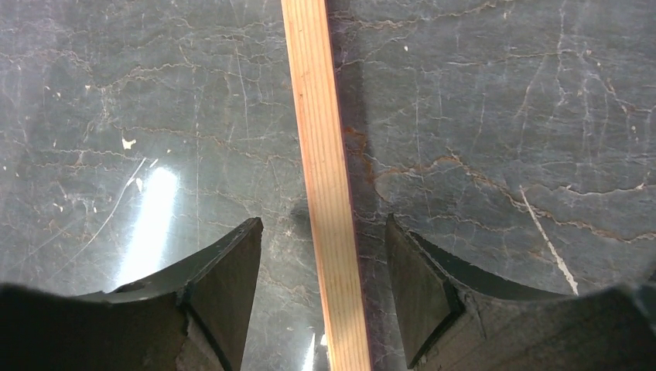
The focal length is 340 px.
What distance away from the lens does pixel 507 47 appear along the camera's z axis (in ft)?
0.433

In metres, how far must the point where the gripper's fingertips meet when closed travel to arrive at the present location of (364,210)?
0.021

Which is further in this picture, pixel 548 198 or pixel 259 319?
pixel 259 319

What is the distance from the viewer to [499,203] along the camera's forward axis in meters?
0.138

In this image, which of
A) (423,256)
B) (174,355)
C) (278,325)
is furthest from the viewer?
(278,325)

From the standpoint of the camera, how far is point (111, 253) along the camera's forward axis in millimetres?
212

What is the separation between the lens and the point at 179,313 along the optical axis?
65 mm

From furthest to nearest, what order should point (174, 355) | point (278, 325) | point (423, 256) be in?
point (278, 325)
point (423, 256)
point (174, 355)

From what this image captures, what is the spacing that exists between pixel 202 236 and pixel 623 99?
200 millimetres

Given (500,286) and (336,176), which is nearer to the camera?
(500,286)

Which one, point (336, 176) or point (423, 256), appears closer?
point (423, 256)

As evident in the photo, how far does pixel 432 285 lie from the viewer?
8.2 centimetres

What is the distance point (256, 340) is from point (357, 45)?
0.526ft

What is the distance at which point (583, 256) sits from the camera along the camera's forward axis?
0.427 ft

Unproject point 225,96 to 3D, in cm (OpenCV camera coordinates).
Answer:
(-5.3, -4.7, 17.4)

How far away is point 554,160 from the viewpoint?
13.0 centimetres

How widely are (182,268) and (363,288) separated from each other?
0.095 m

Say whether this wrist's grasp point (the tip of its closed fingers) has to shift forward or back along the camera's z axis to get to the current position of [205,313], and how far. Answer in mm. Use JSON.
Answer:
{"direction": "back", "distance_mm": 70}

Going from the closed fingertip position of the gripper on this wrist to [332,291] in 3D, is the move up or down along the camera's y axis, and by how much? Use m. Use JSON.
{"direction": "down", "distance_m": 0.030}

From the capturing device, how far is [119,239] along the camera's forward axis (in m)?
0.208

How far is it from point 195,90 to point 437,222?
0.142 meters

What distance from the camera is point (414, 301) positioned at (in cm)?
10.0

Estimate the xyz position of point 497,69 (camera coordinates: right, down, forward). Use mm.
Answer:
(69, -47, 134)

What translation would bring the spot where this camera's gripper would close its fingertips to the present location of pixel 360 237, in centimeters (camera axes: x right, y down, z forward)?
(1.8, 0.7, 0.9)

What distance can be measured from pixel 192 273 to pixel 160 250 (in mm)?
132

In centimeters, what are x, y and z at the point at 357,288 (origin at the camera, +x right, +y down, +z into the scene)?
(1.4, 4.6, 15.0)

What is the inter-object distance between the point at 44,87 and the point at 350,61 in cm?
20.6
